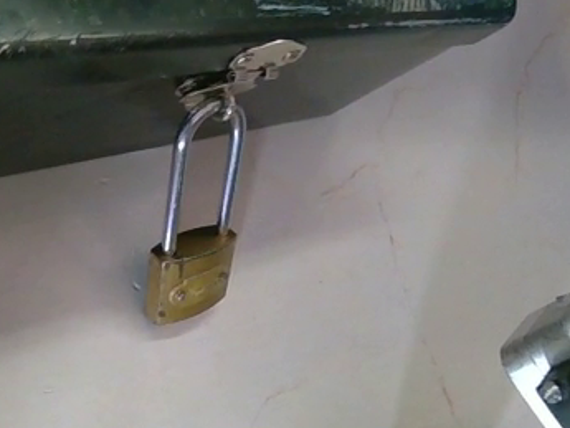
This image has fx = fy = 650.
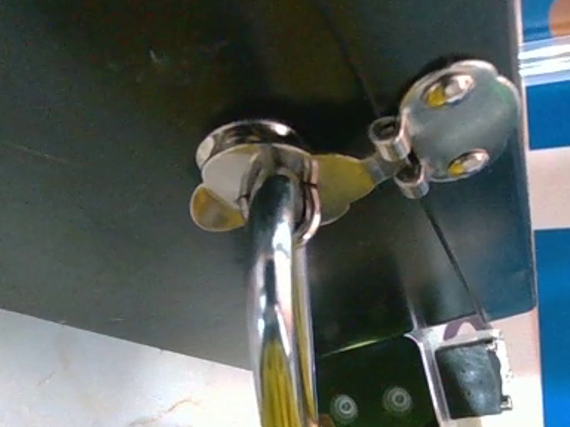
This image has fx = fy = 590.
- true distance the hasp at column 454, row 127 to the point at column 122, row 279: 7.9 centimetres.
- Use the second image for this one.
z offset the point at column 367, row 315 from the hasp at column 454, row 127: 8.6 centimetres.
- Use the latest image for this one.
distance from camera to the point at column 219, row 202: 8.4 centimetres.
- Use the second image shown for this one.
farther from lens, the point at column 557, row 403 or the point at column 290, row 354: The point at column 557, row 403.
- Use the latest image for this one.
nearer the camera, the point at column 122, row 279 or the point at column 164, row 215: The point at column 164, row 215.
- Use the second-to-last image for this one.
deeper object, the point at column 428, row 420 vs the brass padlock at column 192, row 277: The point at column 428, row 420.
